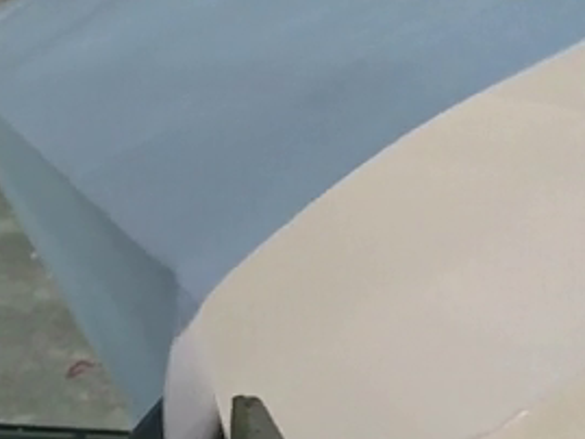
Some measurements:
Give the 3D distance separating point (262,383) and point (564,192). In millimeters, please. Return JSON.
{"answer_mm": 124}

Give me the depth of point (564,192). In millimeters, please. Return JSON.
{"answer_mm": 287}

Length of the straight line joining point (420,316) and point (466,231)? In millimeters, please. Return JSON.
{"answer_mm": 38}

